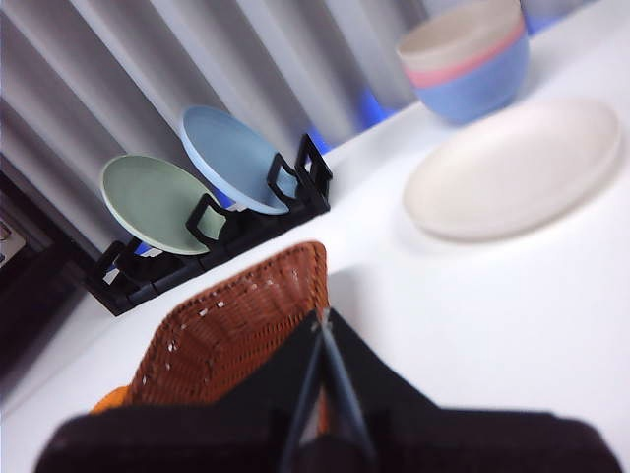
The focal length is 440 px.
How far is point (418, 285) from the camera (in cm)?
39.5
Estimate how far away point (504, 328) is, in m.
0.31
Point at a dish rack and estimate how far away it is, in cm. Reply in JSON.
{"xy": [145, 276], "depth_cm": 73.6}
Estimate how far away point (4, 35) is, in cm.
77.0
